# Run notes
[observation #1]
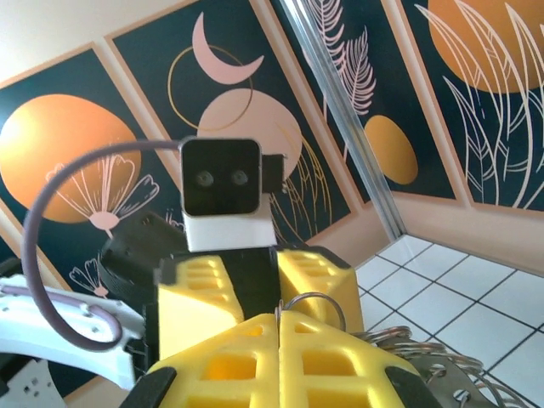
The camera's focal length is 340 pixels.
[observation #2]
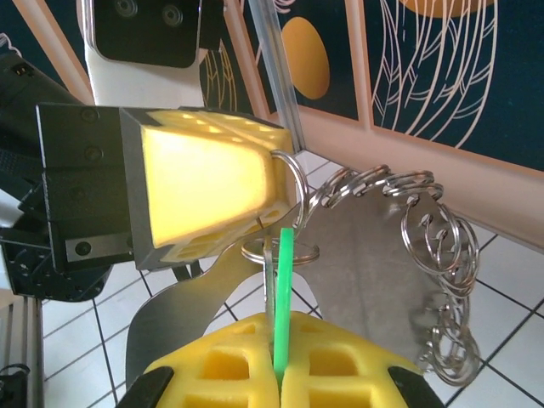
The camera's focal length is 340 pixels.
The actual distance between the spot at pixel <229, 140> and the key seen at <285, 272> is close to four centimetres.
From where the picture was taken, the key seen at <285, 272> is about seven centimetres away.
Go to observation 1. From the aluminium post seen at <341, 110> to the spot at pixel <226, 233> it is seventy-one centimetres.
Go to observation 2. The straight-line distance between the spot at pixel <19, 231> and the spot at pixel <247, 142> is twenty-one centimetres.
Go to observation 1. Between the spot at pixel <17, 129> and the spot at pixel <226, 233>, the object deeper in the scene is the spot at pixel <17, 129>.
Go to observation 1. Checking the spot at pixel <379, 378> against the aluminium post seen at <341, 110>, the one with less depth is the spot at pixel <379, 378>.
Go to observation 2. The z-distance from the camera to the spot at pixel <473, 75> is forty-six centimetres.
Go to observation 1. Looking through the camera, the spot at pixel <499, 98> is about forty-eight centimetres away.
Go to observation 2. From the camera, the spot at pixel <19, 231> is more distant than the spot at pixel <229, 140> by thirteen centimetres.
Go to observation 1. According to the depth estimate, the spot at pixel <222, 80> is seventy-six centimetres from the camera.
